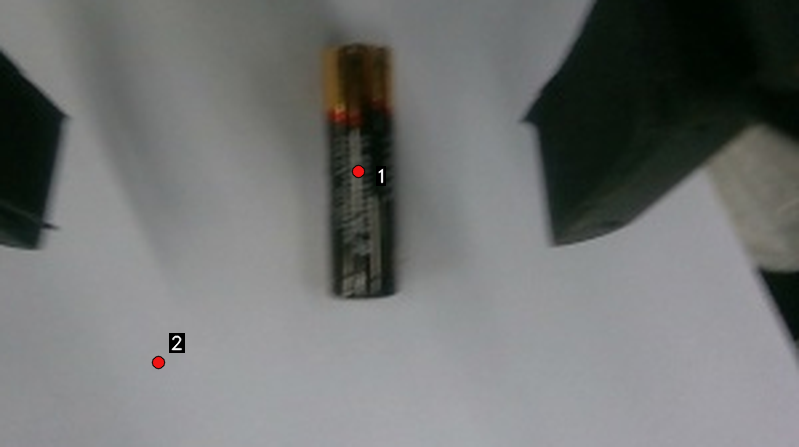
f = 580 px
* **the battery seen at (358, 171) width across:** 1.2 centimetres
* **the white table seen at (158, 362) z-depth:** 12.2 centimetres
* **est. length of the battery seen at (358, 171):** 4.9 centimetres
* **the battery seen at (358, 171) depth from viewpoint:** 11.1 centimetres
